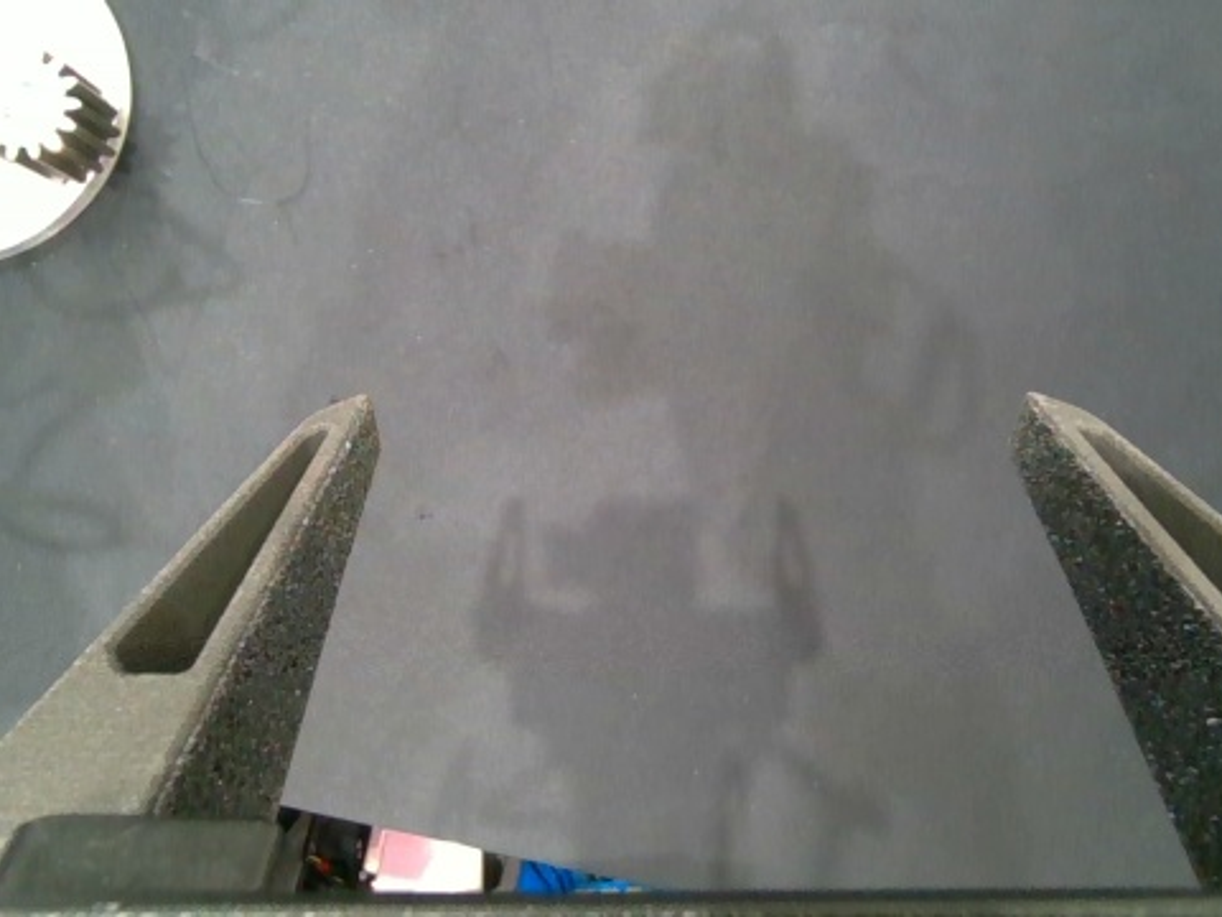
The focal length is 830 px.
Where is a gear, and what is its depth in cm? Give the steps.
Location: (39, 115)
Edge pixels: (16, 161), (63, 65)
Size in pixels = sqrt((63 - 16)**2 + (161 - 65)**2) = 107 px
Actual size ~ 3.8 cm
Depth = focal length * actual size / size in pixels = 830 * 3.8 / 107 = 29.5 cm
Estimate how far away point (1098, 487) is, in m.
0.101
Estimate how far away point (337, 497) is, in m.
0.108
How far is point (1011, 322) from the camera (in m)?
0.328
